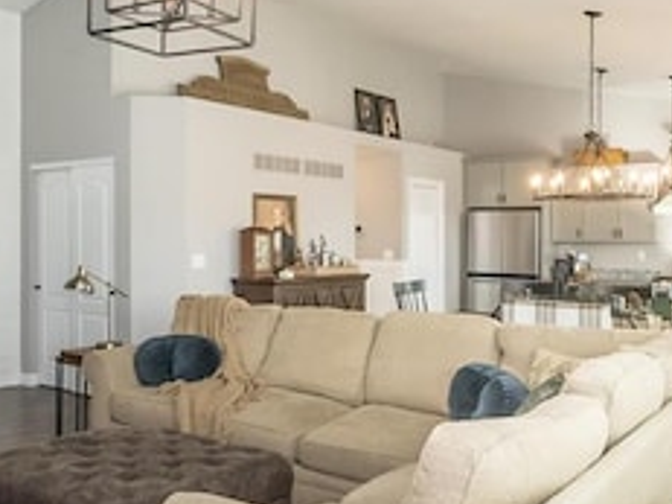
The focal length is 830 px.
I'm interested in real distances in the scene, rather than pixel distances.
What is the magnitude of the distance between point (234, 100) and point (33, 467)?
4.95 meters

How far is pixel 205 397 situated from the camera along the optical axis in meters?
4.28

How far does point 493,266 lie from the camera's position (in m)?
11.2

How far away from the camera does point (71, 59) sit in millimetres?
7004

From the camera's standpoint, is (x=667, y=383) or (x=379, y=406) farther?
(x=379, y=406)

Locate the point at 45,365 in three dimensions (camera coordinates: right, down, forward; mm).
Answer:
(-2678, 1039, 7267)

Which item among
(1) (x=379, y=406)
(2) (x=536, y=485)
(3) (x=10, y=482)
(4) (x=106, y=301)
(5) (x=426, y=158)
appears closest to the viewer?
(2) (x=536, y=485)

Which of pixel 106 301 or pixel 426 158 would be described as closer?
pixel 106 301

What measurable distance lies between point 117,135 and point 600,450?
525 centimetres

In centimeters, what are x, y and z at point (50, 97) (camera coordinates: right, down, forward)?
(-258, -139, 716)

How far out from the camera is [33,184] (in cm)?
735

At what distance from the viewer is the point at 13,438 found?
531 centimetres

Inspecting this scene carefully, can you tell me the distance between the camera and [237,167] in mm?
7442

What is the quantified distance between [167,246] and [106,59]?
5.37ft

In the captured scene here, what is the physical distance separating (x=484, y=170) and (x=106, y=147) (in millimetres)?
5752

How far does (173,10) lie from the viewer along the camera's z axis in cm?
359

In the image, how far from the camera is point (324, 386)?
14.8ft

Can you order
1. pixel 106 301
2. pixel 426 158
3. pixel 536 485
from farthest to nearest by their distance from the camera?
pixel 426 158, pixel 106 301, pixel 536 485

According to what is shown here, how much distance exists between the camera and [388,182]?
9999 millimetres

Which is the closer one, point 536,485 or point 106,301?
point 536,485

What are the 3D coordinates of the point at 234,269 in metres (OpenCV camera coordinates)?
(-0.95, 0.16, 7.42)

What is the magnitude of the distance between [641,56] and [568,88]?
253cm

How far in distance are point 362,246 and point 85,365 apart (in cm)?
555
